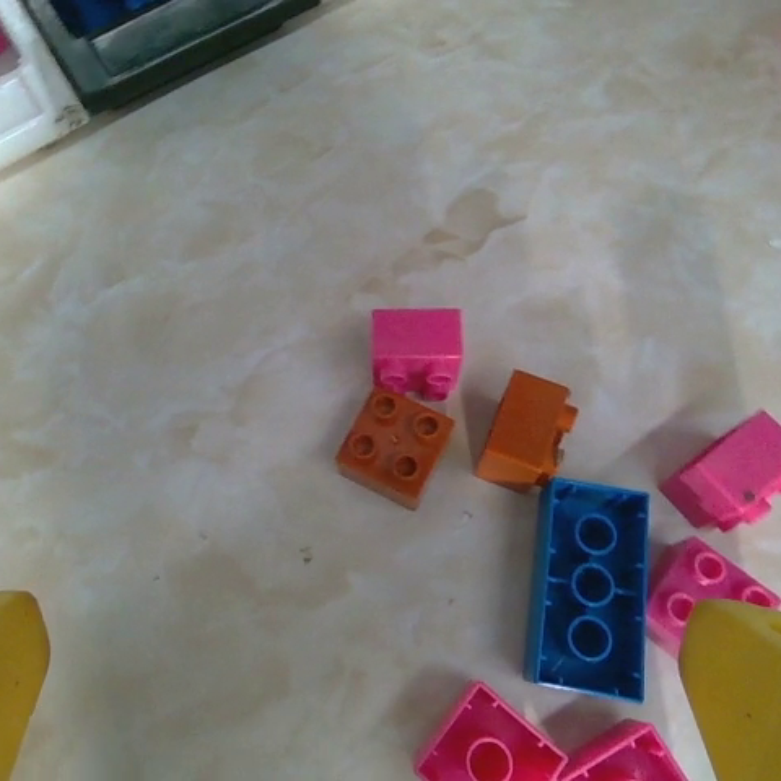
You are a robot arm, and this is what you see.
Prompt: The pink toy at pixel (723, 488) doesn't move. Which way, right or left, does the blue brick at pixel (586, 630) need to travel in the image to reach it?
Response: right

Prompt: Gripper needs to line up with the pink brick at pixel (417, 342). Right or left?
Response: right

Prompt: In the image, should the orange brick at pixel (391, 451) move up or down to reach the blue brick at pixel (586, 630)?
Response: down

Prompt: Hey, the gripper's getting a bit close to the orange brick at pixel (391, 451) — which way should it scoot sideways to line up?
Response: right

Prompt: Relative to the photo, should the blue brick at pixel (586, 630) be pushed down or up so it arrives at the pink brick at pixel (417, 342)?
Response: up

